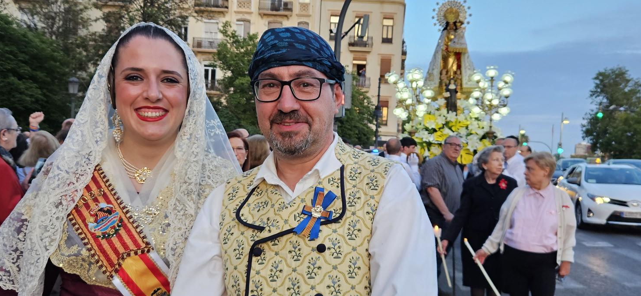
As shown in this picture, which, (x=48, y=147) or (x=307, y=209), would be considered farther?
(x=48, y=147)

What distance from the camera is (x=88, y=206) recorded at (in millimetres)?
2212

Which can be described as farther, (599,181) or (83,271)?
(599,181)

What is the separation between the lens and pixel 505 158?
357 inches

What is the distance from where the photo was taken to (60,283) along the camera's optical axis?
2.32 metres

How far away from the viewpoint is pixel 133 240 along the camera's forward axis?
2.12 meters

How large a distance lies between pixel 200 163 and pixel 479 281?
396 cm

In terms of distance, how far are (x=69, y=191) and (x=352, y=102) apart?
101 feet

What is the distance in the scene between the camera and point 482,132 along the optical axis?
273 inches

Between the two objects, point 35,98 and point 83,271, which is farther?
point 35,98

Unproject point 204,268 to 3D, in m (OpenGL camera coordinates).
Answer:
(-0.39, -0.41, -1.80)

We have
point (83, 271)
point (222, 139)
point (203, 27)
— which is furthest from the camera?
point (203, 27)

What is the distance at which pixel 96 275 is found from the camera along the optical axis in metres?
2.09

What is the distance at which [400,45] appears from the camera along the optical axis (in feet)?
132

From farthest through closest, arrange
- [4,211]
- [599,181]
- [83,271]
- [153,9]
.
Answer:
1. [153,9]
2. [599,181]
3. [4,211]
4. [83,271]

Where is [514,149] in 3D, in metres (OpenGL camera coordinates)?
(3.38, -0.03, -9.16)

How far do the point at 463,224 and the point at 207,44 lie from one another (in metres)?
34.1

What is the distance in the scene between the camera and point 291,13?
3750cm

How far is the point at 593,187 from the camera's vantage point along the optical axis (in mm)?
12008

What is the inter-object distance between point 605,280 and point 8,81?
24.5m

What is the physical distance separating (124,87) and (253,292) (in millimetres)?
1063

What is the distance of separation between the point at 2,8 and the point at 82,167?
3427 cm

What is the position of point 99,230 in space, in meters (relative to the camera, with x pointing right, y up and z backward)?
(-0.89, -0.33, -2.14)
